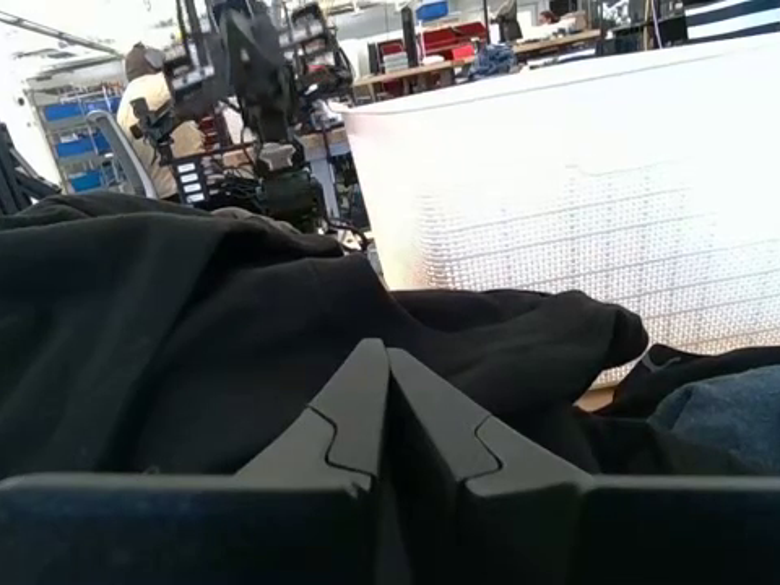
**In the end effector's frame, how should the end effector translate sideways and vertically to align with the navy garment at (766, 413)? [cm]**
Right 15.9 centimeters; down 6.0 centimeters

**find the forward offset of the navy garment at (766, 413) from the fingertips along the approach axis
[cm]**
7.7 centimeters

